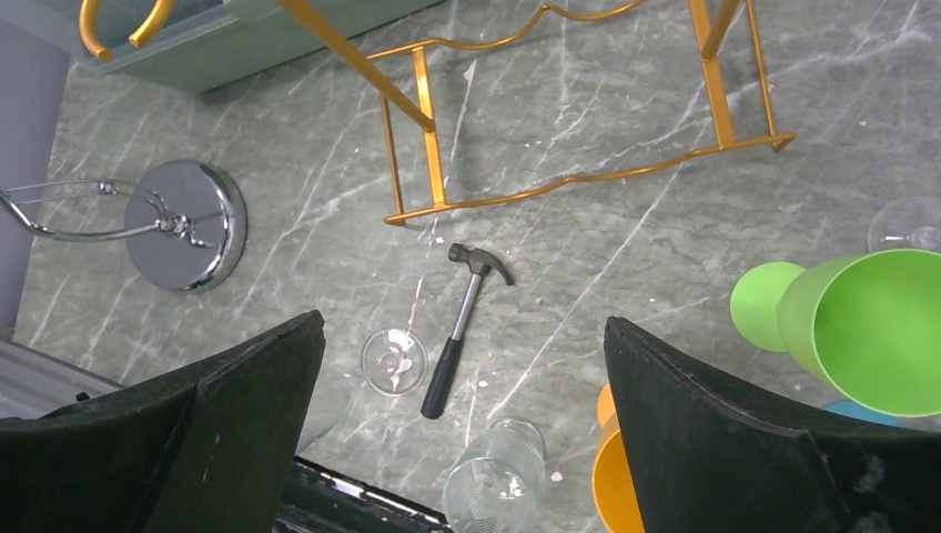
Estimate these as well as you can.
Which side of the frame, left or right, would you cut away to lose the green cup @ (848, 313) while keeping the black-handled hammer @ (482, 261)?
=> right
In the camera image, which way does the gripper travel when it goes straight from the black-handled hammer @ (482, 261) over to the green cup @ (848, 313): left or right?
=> right
